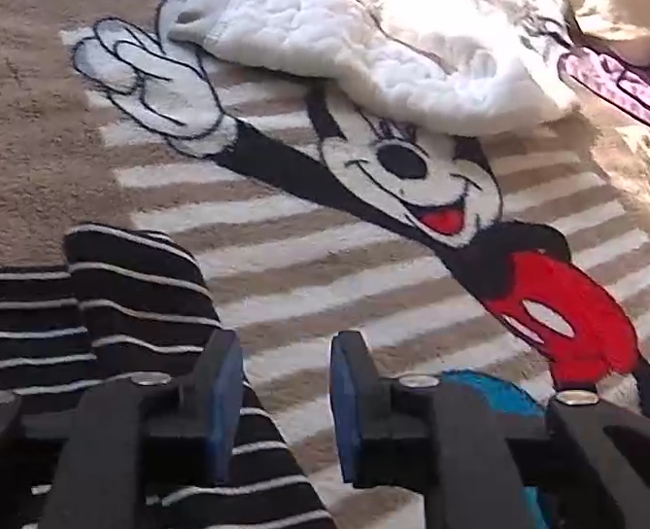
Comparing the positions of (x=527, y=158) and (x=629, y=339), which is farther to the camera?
(x=527, y=158)

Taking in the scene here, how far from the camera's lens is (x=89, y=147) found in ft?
0.883

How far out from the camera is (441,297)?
11.72 inches

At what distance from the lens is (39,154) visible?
0.255 metres

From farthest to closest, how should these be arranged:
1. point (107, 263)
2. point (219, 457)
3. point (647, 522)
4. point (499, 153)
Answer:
point (499, 153) > point (107, 263) > point (219, 457) > point (647, 522)

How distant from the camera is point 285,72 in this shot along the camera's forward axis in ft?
1.167

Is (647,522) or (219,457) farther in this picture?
(219,457)

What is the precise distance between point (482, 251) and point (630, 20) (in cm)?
34.7

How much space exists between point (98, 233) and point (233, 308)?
0.053 metres

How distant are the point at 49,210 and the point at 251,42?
5.67 inches

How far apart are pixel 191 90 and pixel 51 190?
9.5cm

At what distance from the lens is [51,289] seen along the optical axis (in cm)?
21.5

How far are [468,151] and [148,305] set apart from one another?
0.719ft

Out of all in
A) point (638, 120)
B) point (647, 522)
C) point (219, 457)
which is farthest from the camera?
point (638, 120)

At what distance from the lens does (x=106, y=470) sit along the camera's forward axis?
79 millimetres

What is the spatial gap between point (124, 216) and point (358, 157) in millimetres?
123

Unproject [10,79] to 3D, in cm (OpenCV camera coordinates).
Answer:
(-13.0, -7.4, 27.2)

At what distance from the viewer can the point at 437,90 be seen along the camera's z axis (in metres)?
0.371

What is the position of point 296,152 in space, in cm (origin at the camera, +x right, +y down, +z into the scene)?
(-1.2, -5.0, 31.9)

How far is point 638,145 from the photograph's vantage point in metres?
0.498

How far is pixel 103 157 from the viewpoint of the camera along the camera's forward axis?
0.270 metres

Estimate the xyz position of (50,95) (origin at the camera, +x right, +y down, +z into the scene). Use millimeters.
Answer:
(-112, -67, 275)

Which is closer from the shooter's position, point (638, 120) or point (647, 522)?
point (647, 522)
